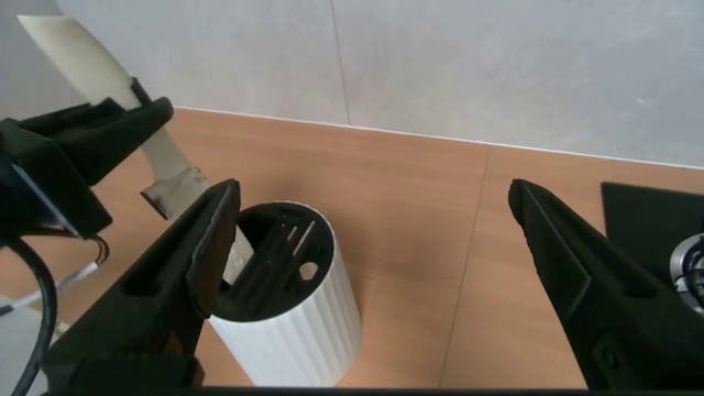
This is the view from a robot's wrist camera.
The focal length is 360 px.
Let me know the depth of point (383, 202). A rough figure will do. 70 cm
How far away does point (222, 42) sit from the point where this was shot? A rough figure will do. 82 cm
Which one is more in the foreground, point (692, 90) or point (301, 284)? Point (301, 284)
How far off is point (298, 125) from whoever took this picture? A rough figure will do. 92 cm
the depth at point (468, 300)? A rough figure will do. 52 cm
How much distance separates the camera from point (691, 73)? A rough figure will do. 56 cm
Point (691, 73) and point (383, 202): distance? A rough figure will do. 53 cm
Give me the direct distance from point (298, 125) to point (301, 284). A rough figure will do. 65 cm
